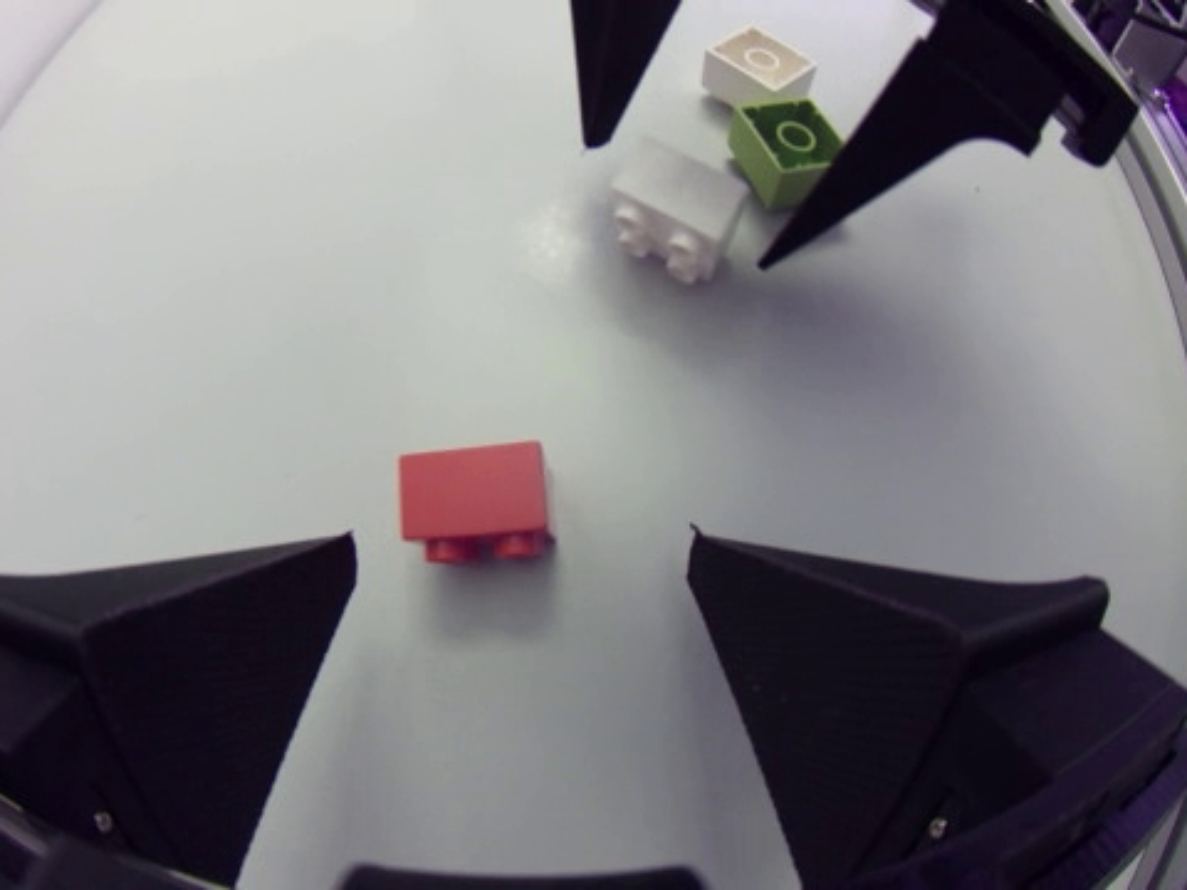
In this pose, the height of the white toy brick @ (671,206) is 0.03 m.
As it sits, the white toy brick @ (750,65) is 0.02 m tall.
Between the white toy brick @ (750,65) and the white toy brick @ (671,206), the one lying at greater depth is the white toy brick @ (750,65).
